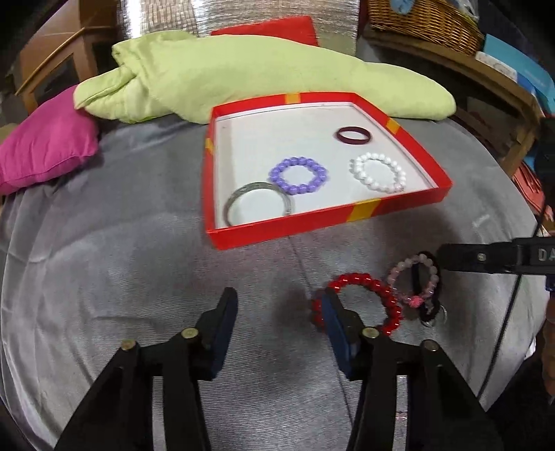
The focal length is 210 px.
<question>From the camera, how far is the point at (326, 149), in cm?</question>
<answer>25.1 cm</answer>
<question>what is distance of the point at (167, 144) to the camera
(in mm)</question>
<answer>310 mm</answer>
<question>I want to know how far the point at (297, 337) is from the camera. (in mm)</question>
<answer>136 mm</answer>
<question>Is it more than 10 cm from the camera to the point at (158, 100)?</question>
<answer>yes</answer>
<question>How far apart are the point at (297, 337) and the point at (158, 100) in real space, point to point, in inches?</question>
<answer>15.1 in</answer>
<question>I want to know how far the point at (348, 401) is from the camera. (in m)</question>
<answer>0.106 m</answer>
